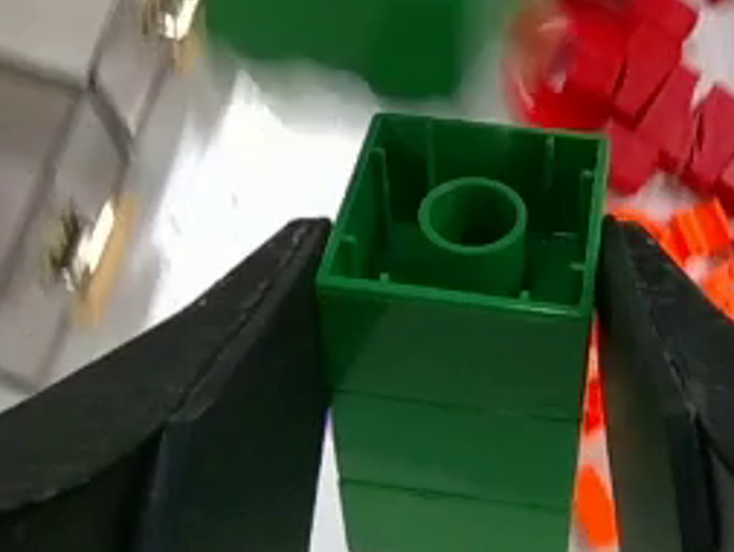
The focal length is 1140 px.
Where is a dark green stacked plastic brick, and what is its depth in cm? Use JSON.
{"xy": [454, 382], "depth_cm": 13.5}
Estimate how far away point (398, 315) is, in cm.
12.8
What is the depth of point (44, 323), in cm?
34.4
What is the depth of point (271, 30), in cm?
11.1
